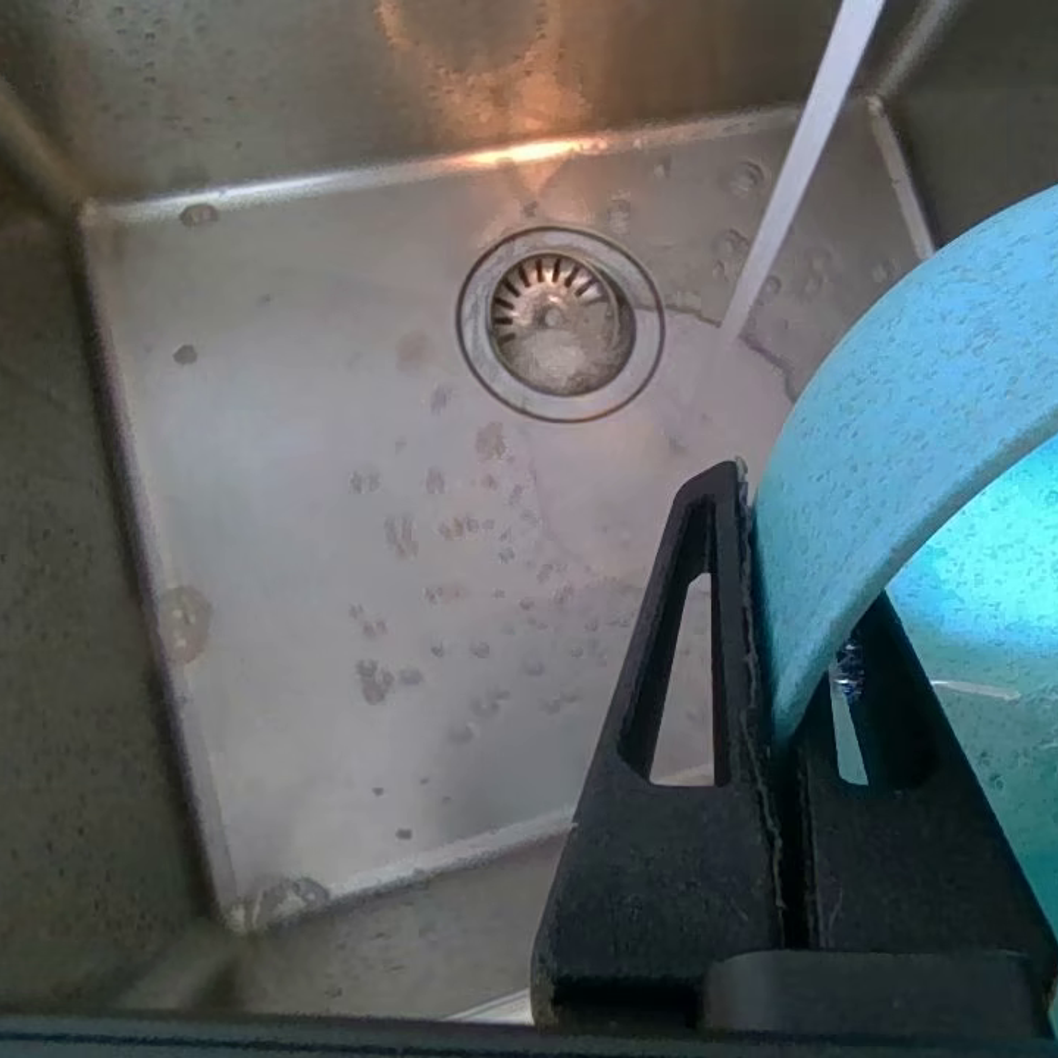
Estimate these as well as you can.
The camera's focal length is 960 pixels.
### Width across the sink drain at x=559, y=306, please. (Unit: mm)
about 112mm

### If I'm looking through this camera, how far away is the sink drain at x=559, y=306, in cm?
about 53.0cm

